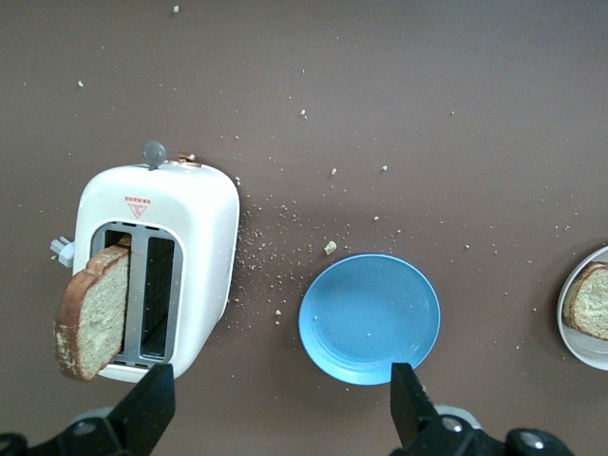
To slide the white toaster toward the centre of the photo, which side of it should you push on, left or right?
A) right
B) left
B) left
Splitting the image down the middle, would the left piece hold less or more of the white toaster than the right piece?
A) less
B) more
B) more
